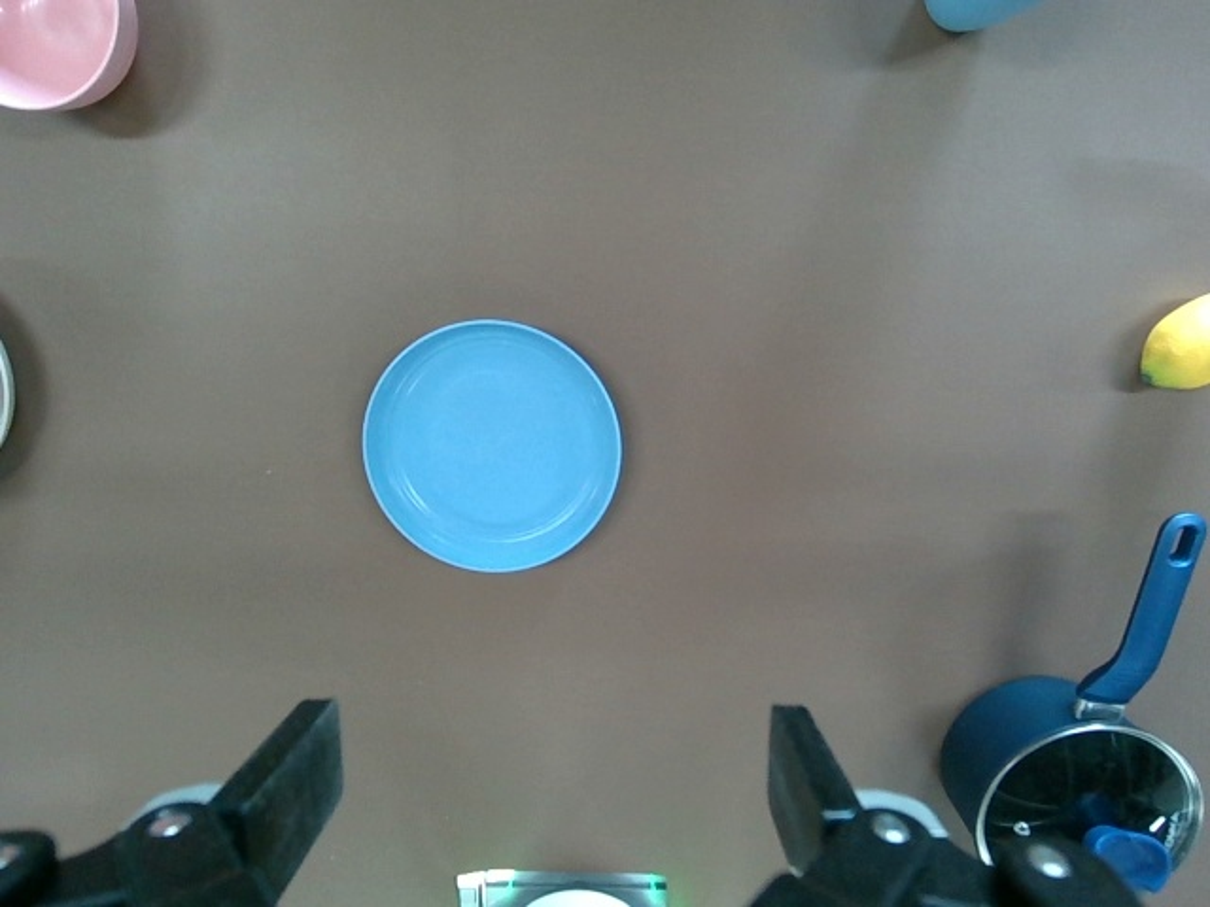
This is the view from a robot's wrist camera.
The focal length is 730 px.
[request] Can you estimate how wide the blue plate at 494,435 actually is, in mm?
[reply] Looks like 202 mm.
